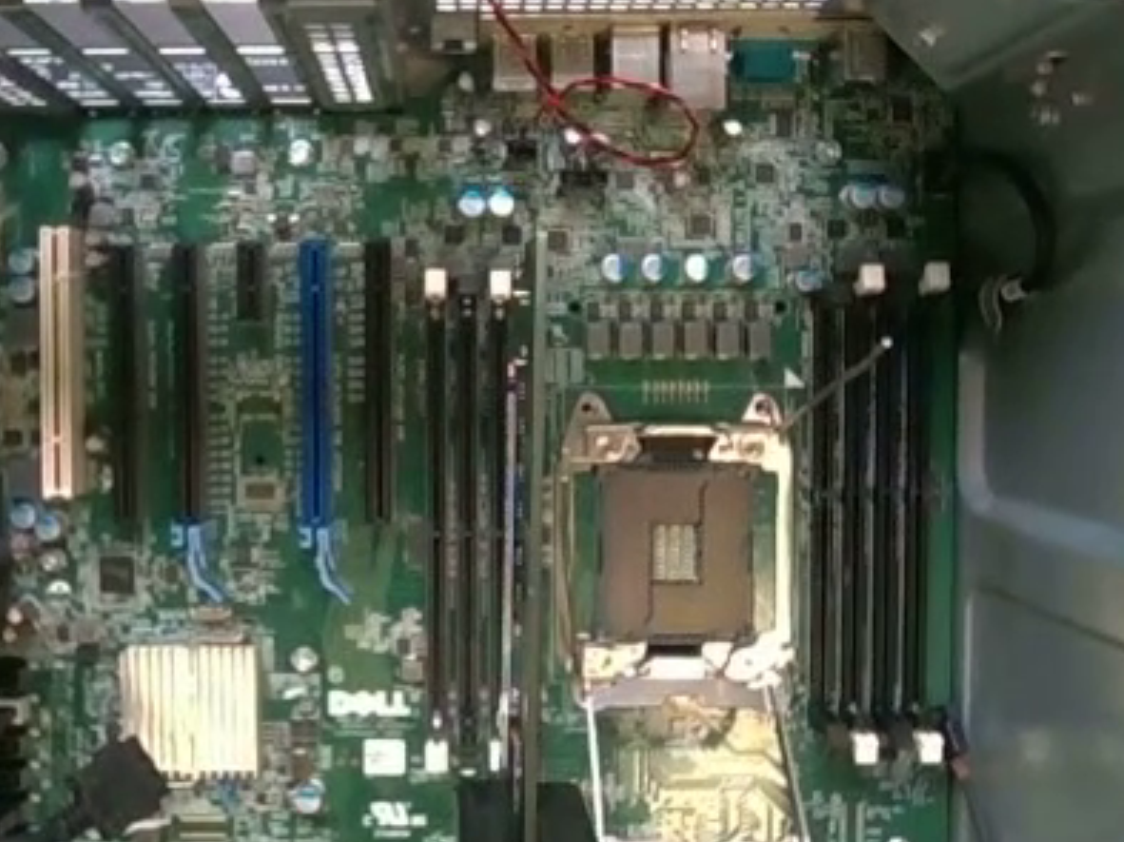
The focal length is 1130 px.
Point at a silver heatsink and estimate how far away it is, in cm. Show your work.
Position in the image: (184, 706)
Edges: (189, 640), (189, 777)
Apparent span = 777 − 640 = 137 px
Physical span ≈ 4.5 cm
Depth = focal length × physical span ÷ apparent span = 1130 × 4.5 ÷ 137 = 37.1 cm
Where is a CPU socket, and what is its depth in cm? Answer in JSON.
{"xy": [677, 555], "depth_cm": 36.6}
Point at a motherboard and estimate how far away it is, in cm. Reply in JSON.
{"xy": [663, 181], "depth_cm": 36.4}
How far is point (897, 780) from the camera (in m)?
0.369
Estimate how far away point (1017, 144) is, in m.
0.325
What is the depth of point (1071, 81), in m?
0.285
